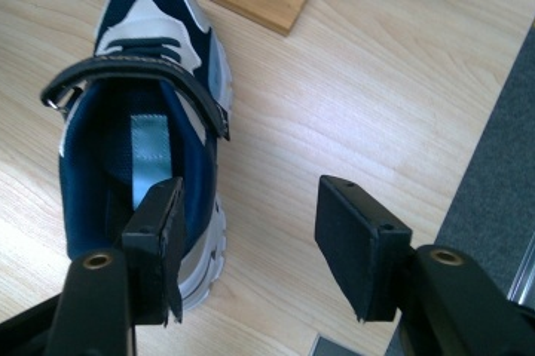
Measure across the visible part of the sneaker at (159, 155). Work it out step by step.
Actual size ≈ 7.1 cm
Edges: (60, 155), (216, 155)
Apparent size = 216 - 60 = 156 px
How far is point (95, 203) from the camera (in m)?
0.165
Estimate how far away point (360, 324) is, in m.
0.209
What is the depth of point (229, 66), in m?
0.246
